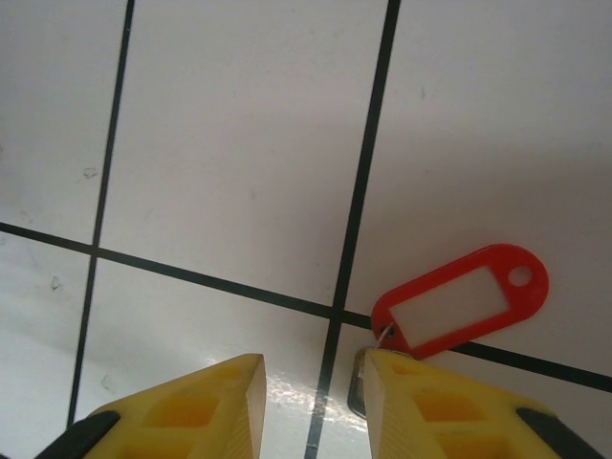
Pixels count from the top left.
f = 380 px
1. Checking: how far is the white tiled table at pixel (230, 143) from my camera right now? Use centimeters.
13.0 centimetres.
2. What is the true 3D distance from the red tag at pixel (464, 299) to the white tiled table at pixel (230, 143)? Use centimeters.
8.9 centimetres.
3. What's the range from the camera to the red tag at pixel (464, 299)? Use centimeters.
10.7 centimetres.
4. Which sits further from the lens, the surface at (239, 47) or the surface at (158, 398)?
The surface at (239, 47).
